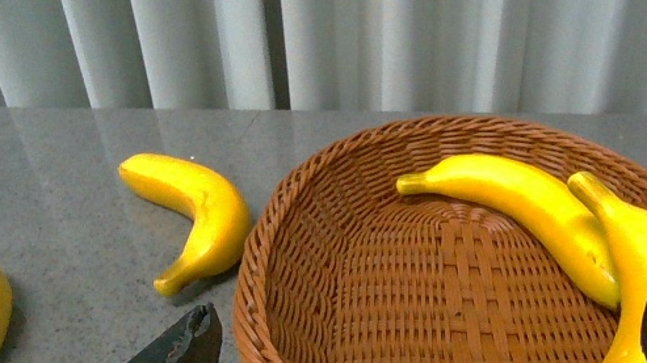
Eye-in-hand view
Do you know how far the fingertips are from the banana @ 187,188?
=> 32.9 cm
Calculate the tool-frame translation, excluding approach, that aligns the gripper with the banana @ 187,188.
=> left by 14.9 cm and down by 12.1 cm
